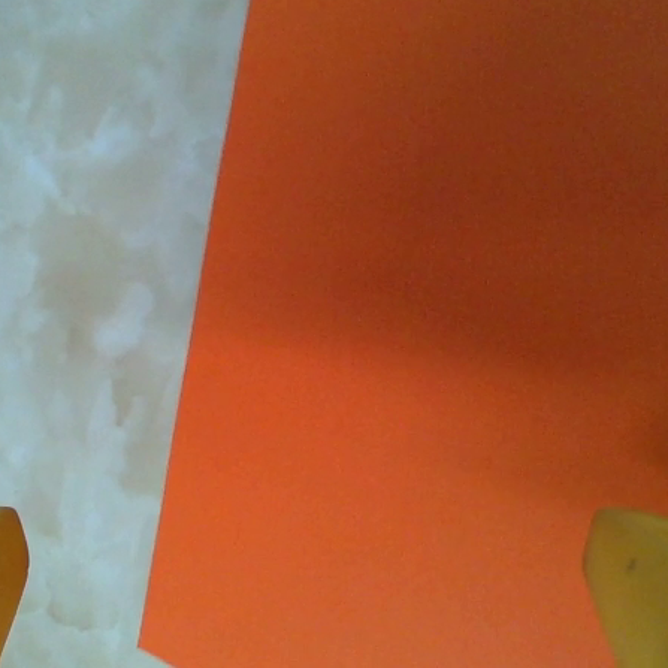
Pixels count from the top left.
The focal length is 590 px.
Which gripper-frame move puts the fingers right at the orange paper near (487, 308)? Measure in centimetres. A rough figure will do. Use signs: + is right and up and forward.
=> (4, 2, 4)
